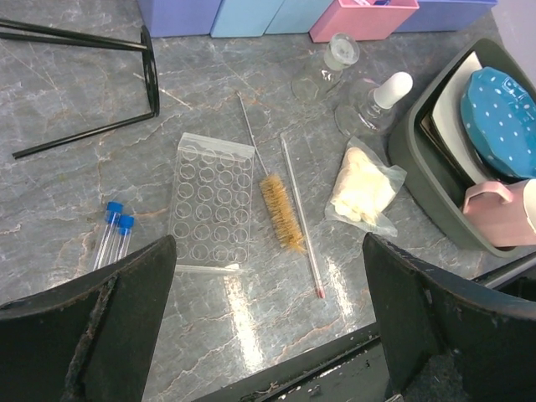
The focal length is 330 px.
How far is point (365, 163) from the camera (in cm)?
42.9
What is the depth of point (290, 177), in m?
0.40
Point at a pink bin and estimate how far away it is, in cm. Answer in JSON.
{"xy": [367, 23], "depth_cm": 45.8}
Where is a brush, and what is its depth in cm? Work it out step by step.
Pixel: (286, 225)
Opposite edges: (236, 92), (295, 249)
Apparent size = sqrt((295 - 236)^2 + (249 - 92)^2) = 168 px
True size ≈ 19.8 cm
Distance from the camera = focal length * true size / apparent size = 330 * 19.8 / 168 = 38.9 cm
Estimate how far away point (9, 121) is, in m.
0.29
